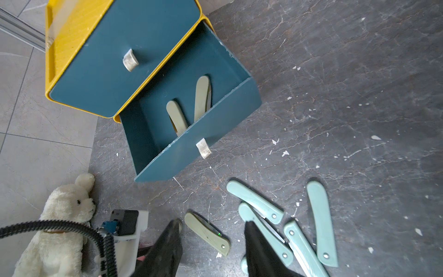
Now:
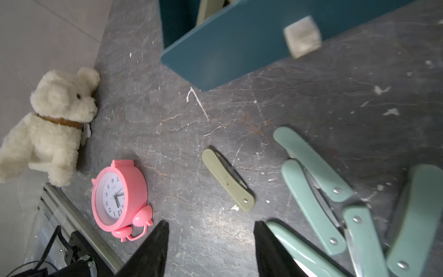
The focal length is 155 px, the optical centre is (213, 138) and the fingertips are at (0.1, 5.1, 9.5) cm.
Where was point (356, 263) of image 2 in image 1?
[303, 267]
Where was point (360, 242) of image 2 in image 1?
[299, 249]
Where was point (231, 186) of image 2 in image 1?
[210, 237]
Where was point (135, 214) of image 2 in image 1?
out of view
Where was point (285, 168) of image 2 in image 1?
[240, 211]
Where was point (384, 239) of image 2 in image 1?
[312, 241]
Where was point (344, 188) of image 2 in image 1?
[277, 213]
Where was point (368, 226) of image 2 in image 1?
[299, 235]
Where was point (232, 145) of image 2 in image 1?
[204, 203]
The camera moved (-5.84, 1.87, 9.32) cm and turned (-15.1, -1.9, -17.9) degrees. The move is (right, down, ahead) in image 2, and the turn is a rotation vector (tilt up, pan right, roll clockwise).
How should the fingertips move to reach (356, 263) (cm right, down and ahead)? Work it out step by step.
In image 1: (303, 267)
Lens distortion: small
Without the rotation = (303, 267) rotated by (15.1, 1.9, 17.9) degrees = (262, 228)
Parallax in x = 262 - 356 = -94 px
Pixels from centre = 262 - 213 = 49 px
Depth = (focal length * move right - pixels from centre * move ahead) / parallax = (155 * (-5.84) - 49 * 9.32) / (-94) = (-905.2 - 456.68) / (-94) = -1361.88 / (-94) = 14.5 cm
Right of the camera ≈ 13.4 cm
Down from the camera ≈ 10.8 cm
From the fingertips = (right, down, depth) - fingertips = (13.4, 10.8, 14.5) - (0.1, 5.1, 9.5) = (13.3, 5.7, 5.0) cm
Would the fingertips close on that exact spot? no
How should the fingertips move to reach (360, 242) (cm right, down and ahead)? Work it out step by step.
In image 1: (299, 249)
Lens distortion: small
Without the rotation = (299, 249) rotated by (15.1, 1.9, 17.9) degrees = (265, 215)
Parallax in x = 265 - 360 = -95 px
Pixels from centre = 265 - 213 = 52 px
Depth = (focal length * move right - pixels from centre * move ahead) / parallax = (155 * (-5.84) - 52 * 9.32) / (-95) = (-905.2 - 484.64) / (-95) = -1389.84 / (-95) = 14.6 cm
Right of the camera ≈ 13.9 cm
Down from the camera ≈ 9.1 cm
From the fingertips = (right, down, depth) - fingertips = (13.9, 9.1, 14.6) - (0.1, 5.1, 9.5) = (13.8, 4.0, 5.1) cm
Would the fingertips close on that exact spot? no
